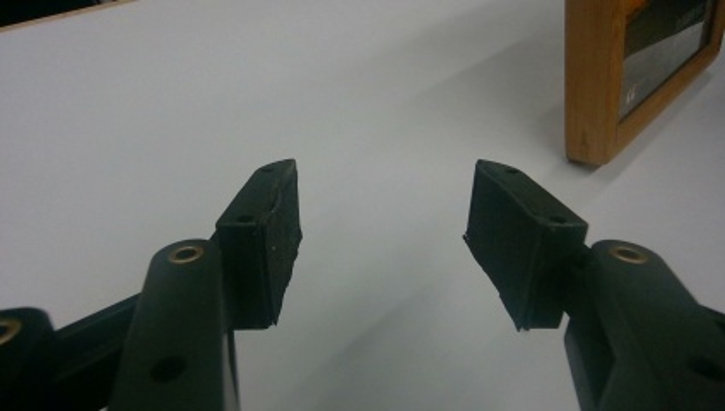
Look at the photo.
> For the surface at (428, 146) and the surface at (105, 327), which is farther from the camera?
The surface at (428, 146)
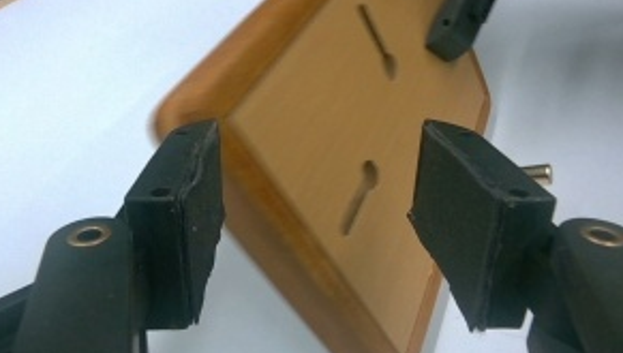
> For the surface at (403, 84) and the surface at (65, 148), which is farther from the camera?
The surface at (65, 148)
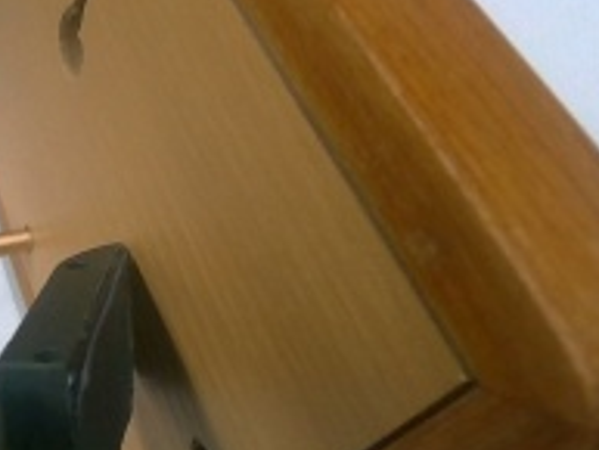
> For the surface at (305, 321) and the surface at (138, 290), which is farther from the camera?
The surface at (138, 290)
